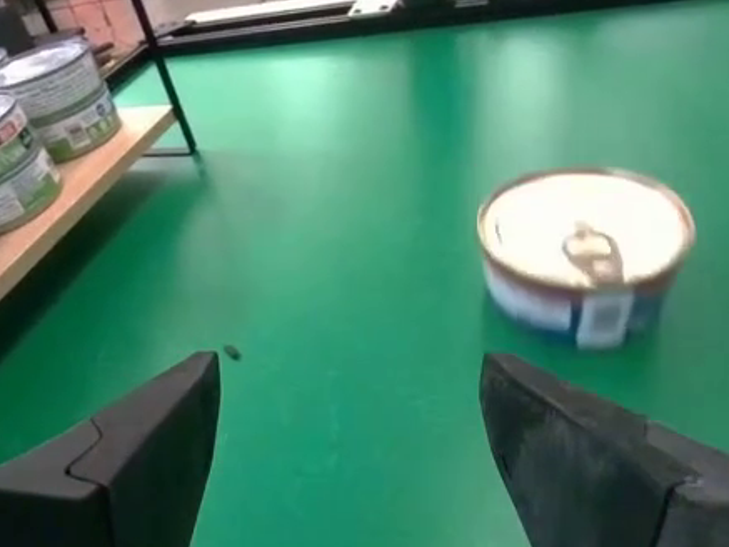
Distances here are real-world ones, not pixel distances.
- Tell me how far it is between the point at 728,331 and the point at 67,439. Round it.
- 27 centimetres
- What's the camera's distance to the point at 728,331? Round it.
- 25 centimetres
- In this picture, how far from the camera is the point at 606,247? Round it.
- 24 centimetres
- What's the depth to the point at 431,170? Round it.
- 38 centimetres
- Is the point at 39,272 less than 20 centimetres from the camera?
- No
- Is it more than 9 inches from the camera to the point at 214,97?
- Yes
